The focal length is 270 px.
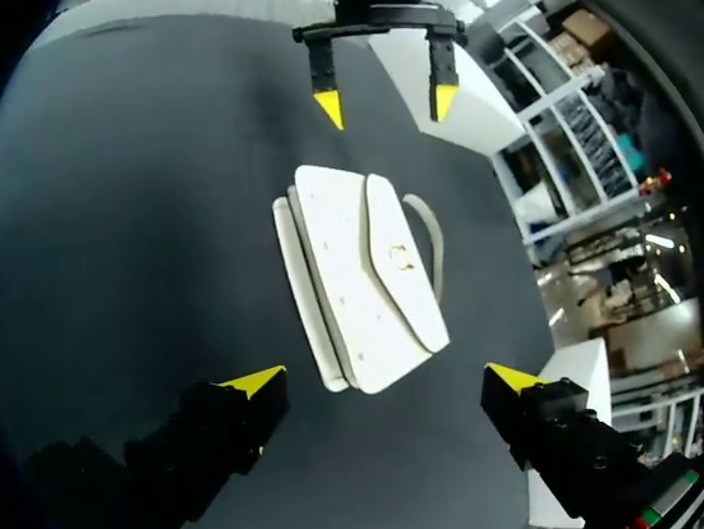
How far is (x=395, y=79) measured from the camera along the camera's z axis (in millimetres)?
510

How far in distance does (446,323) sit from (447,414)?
0.124m

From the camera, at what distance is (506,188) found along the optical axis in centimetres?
226.0

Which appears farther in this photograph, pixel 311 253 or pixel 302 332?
pixel 302 332

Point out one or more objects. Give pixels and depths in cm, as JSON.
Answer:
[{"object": "bag", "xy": [357, 277], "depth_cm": 22.2}]

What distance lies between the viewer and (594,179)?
5.054 ft

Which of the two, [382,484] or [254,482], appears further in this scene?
[382,484]

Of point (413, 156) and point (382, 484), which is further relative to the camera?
point (413, 156)

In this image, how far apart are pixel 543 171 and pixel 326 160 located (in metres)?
2.732

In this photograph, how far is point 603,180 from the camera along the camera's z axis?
4.843 ft

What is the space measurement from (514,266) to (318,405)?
508 millimetres

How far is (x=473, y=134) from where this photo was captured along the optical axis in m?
0.533

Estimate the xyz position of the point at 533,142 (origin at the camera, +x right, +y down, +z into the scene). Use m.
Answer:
(1.908, -1.346, 2.215)

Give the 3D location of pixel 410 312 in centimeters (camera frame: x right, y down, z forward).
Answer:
(5.3, 4.4, 23.8)

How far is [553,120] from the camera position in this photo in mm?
1893

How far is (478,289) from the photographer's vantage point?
0.411 meters

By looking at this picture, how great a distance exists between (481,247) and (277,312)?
15.23 inches

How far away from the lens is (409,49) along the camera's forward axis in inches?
17.82
